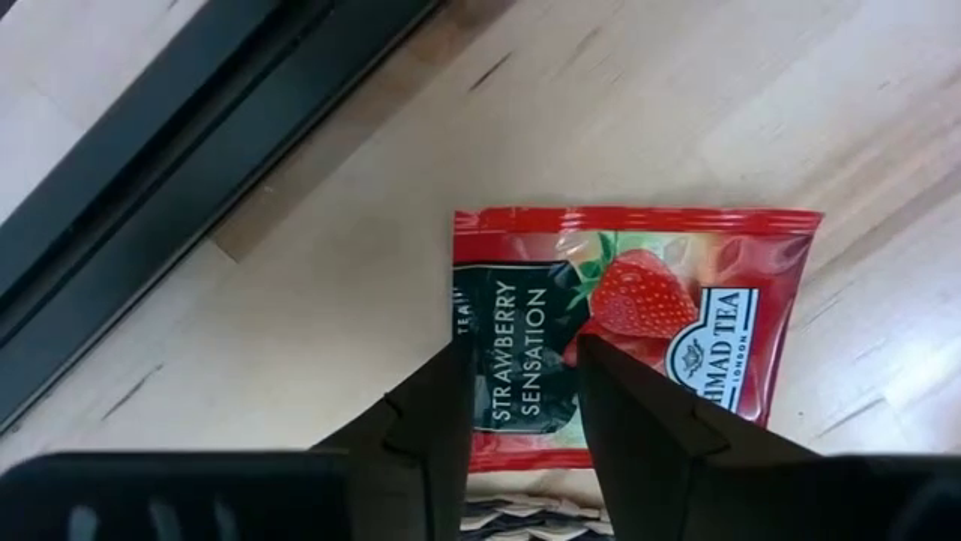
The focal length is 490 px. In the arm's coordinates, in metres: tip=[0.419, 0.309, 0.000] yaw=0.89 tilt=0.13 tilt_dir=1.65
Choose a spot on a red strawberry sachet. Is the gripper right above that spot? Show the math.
Red strawberry sachet: at (631, 325)
Going straight down, the gripper lands at: (528, 360)
Error right in the image ≈ 0.020 m
Error up in the image ≈ 0.011 m
Image right, in the arm's axes = (cos(yaw), sin(yaw)) = (cos(0.89), sin(0.89)) = (0.629, 0.777)
Image up, in the arm's axes = (-sin(yaw), cos(yaw)) = (-0.777, 0.629)
Move = error right × image right + error up × image up = 0.020 × (0.629, 0.777) + 0.011 × (-0.777, 0.629) = (0.004, 0.022) m
Target = tip + move = (0.419, 0.309) + (0.004, 0.022) = (0.423, 0.331) m
Length of the move = √(0.004² + 0.022²) = 0.022 m
Lined up (within 0.02 m)? 0.022 ≥ 0.02, so no
